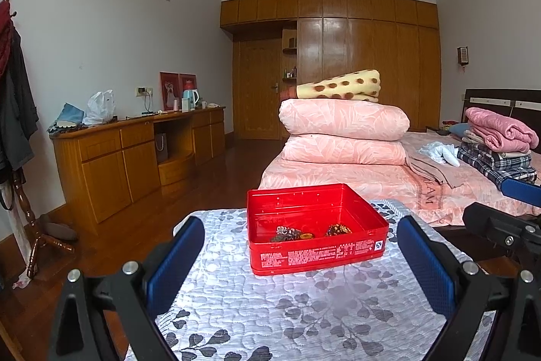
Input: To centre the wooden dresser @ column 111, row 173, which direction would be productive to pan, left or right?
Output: left
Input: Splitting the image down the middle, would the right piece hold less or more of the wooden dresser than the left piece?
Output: less
